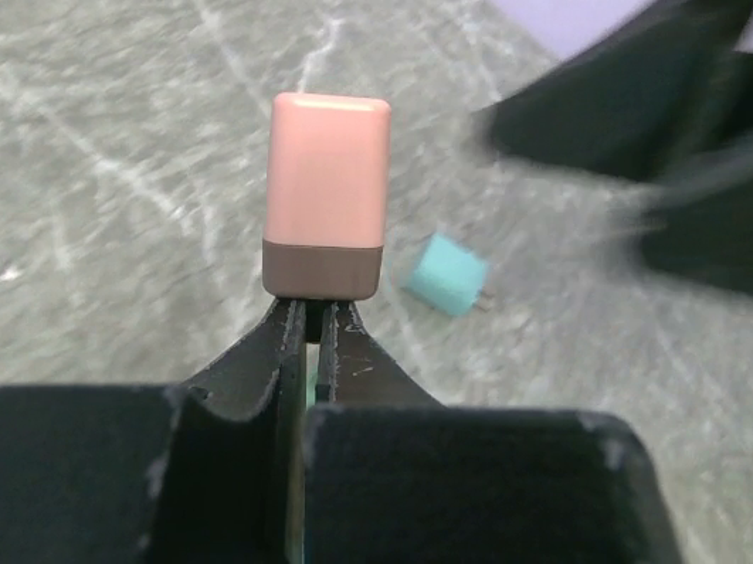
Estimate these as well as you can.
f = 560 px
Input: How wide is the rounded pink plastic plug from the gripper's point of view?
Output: 0.025 metres
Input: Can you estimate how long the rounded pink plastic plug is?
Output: 0.043 metres
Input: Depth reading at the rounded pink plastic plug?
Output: 0.117 metres
